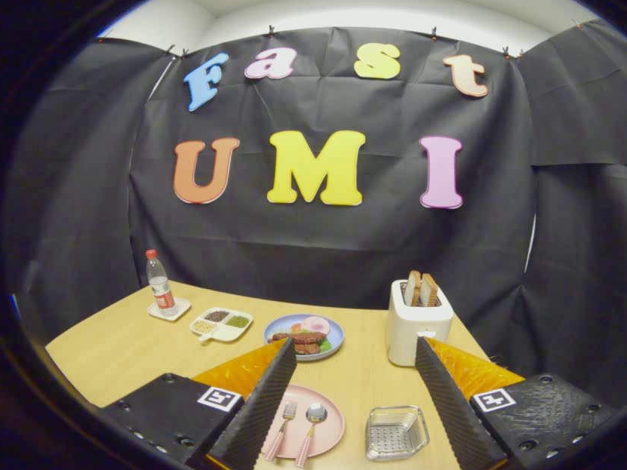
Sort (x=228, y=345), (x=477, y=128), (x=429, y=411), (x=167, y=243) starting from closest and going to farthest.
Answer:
(x=429, y=411)
(x=228, y=345)
(x=477, y=128)
(x=167, y=243)

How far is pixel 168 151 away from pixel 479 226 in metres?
1.363

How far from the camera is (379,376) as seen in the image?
421 millimetres

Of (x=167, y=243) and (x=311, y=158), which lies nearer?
(x=311, y=158)

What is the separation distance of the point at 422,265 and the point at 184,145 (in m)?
1.135

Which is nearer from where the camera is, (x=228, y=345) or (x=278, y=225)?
(x=228, y=345)

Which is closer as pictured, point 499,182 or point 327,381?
point 327,381

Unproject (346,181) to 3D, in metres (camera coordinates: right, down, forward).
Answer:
(0.111, -0.215, 0.827)

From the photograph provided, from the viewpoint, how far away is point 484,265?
75.7cm

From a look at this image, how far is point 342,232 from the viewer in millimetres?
845

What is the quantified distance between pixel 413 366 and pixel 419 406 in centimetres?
14.6

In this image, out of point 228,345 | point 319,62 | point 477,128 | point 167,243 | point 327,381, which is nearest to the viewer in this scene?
point 327,381

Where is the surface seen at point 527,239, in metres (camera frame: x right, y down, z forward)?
(0.815, 0.021, 0.672)

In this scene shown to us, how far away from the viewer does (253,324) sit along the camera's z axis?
2.125ft

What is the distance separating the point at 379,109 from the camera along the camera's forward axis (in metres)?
0.777

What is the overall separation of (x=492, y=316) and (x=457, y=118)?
0.960m

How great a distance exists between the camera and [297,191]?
0.859 meters

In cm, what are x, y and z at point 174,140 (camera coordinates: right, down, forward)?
(-65.9, -47.1, 88.2)

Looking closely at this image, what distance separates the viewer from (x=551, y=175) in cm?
54.4

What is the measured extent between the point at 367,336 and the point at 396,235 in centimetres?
41.6

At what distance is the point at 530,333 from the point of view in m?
0.573

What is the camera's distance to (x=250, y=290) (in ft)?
3.010

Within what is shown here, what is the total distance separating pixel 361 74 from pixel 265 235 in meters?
0.823
